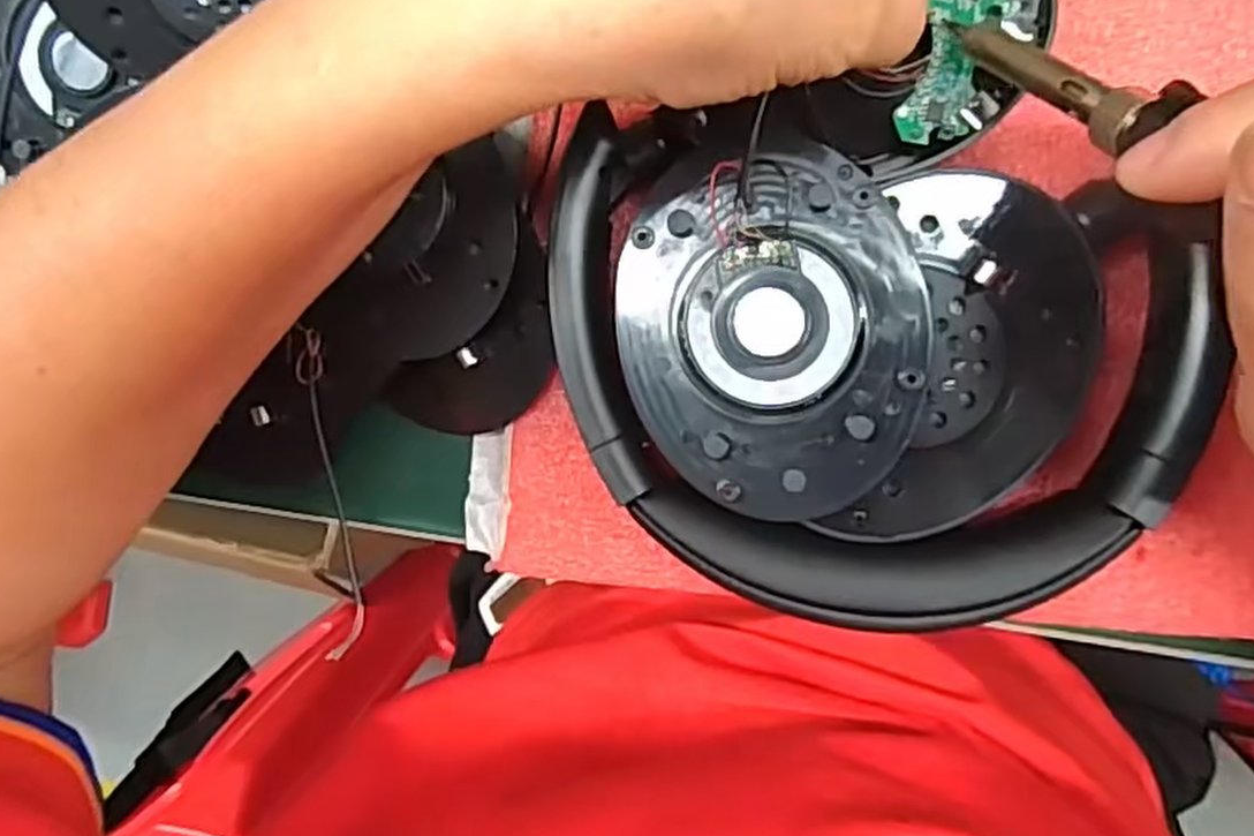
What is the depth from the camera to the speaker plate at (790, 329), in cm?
21.6
